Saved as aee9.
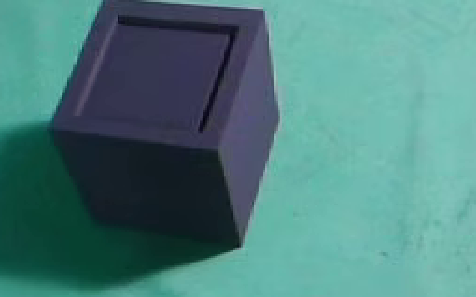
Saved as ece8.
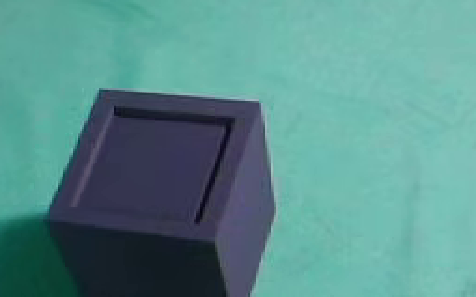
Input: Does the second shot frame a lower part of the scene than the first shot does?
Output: No
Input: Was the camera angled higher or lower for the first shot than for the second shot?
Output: Lower
